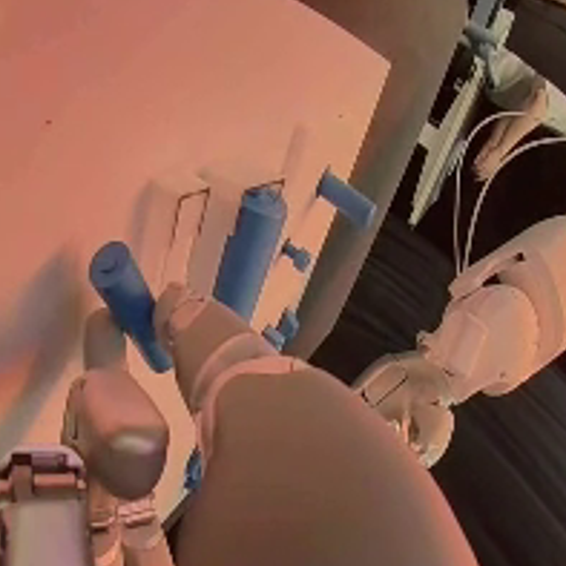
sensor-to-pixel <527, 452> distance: 166.2 cm.
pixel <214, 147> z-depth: 16.1 cm.
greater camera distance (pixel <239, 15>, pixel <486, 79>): Pixel <486, 79>.
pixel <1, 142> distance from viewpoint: 7.7 cm.
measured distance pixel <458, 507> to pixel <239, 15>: 140.1 cm.
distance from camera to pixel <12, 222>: 8.7 cm.
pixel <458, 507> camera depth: 119.7 cm.
